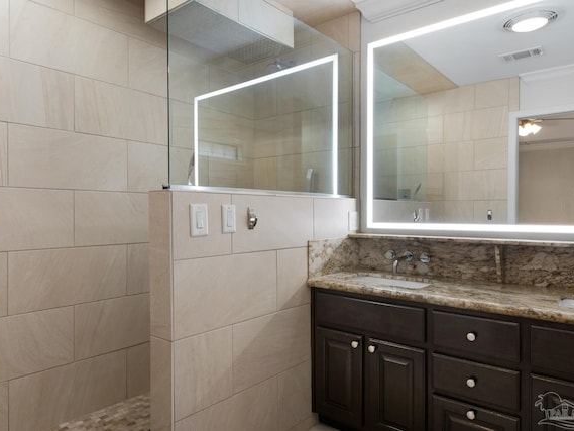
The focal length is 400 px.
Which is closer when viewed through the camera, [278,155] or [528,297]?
[528,297]

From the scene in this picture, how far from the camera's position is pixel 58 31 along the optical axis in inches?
84.0

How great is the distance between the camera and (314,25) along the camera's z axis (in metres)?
2.81

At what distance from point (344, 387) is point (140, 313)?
1.34 m

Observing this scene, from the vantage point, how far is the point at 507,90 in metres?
2.16

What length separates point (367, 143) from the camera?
2603mm

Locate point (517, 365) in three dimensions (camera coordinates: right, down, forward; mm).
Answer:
(920, 602, 1619)

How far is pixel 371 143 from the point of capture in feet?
8.54

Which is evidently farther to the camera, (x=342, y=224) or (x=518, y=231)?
(x=342, y=224)

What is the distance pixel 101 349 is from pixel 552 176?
2.64 m

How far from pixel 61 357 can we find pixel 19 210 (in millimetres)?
830

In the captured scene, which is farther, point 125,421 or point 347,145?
point 347,145

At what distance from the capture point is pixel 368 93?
8.52 feet

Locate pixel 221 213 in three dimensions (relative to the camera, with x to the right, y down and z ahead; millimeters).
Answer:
(-288, -9, 1735)

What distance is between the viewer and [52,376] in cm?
212

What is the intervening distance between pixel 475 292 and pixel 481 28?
1.43 m

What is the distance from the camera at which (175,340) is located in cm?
155

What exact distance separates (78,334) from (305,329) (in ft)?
4.21

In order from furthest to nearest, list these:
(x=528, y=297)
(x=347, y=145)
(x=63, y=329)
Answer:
(x=347, y=145), (x=63, y=329), (x=528, y=297)

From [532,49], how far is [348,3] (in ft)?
3.58

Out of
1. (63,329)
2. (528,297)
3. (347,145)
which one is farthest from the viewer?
(347,145)

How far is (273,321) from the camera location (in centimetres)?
201

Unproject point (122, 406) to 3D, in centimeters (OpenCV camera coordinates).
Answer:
(-99, 114, 236)
